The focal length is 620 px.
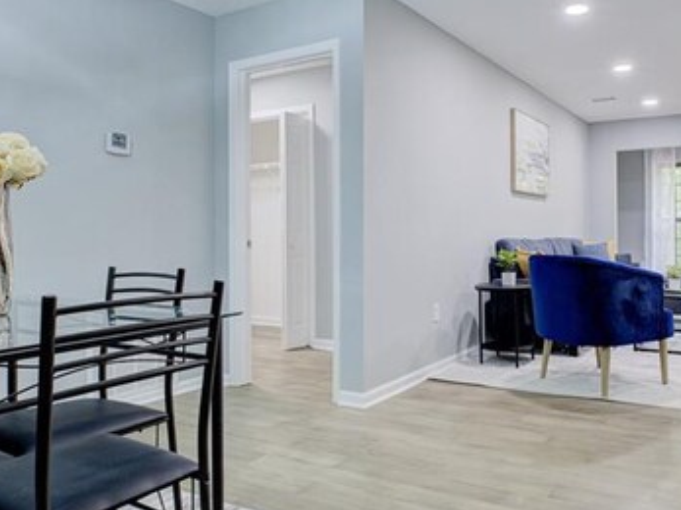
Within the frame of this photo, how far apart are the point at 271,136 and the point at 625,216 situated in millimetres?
6588

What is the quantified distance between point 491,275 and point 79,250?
10.2ft

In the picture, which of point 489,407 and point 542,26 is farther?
point 542,26

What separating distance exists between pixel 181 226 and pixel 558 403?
2635 mm

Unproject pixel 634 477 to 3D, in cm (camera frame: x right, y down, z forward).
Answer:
(118, 90, 232)

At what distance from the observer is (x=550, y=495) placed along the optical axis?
2211 mm

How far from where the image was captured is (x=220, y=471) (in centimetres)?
161

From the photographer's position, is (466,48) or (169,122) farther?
(466,48)

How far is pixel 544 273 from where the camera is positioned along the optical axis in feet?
12.4

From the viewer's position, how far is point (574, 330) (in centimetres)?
364

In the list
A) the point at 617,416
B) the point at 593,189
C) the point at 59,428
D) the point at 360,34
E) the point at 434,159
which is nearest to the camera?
the point at 59,428

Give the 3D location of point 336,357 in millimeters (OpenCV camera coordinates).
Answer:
(-15, 628, 3778)

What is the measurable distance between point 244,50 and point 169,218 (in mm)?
1222

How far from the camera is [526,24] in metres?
4.55

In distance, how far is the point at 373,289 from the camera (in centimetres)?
383

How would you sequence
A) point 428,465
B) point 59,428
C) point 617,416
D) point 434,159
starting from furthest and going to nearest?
point 434,159 > point 617,416 > point 428,465 > point 59,428

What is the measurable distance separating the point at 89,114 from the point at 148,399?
1.69 m

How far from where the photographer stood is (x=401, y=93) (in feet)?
13.6

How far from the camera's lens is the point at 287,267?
5.93 m

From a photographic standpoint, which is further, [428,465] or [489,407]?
[489,407]

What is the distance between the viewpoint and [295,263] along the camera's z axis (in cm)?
601

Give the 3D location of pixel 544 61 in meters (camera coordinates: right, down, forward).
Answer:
(1.81, -1.70, 5.49)

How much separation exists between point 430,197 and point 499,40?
146 cm
